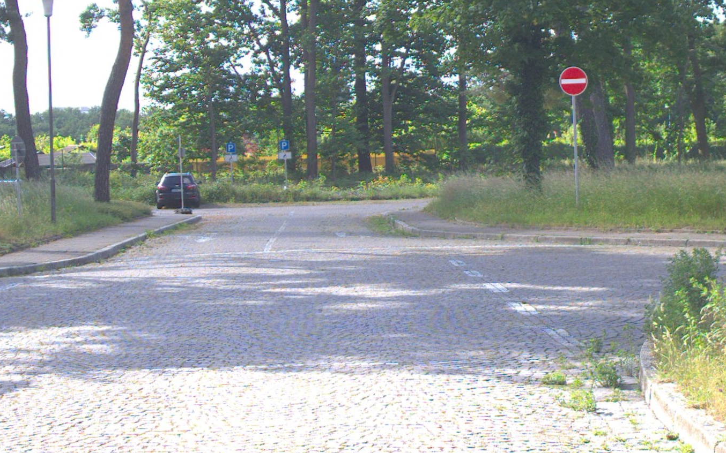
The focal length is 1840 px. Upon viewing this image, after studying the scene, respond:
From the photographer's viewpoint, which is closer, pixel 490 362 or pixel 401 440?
pixel 401 440

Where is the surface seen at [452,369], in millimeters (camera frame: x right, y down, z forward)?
(643, 1026, 13298)

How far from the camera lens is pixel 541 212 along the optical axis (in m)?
40.3

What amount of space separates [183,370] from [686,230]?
2256 centimetres

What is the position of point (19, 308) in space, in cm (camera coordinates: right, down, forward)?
(-378, 90, 2021)

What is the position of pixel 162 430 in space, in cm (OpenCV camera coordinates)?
(-115, 117, 1060)

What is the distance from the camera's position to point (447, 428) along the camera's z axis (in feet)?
34.9

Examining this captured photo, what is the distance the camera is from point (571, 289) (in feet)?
68.9

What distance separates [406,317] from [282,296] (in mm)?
3248

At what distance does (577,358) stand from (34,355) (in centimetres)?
444

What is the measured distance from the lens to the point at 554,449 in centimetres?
985

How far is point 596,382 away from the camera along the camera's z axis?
12496 millimetres

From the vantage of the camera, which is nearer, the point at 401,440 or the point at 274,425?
the point at 401,440

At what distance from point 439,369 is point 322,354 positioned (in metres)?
1.38

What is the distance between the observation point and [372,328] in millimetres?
16598

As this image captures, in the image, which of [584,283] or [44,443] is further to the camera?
[584,283]

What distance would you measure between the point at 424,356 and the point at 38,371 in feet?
9.62

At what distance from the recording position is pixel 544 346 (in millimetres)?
14874

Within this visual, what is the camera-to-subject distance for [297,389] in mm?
12370

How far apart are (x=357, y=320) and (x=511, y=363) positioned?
409 cm

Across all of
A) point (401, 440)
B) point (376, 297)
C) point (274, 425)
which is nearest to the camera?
point (401, 440)

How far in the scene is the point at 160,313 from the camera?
18.8 meters

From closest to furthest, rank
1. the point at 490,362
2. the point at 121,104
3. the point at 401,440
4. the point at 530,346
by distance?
the point at 401,440 < the point at 490,362 < the point at 530,346 < the point at 121,104
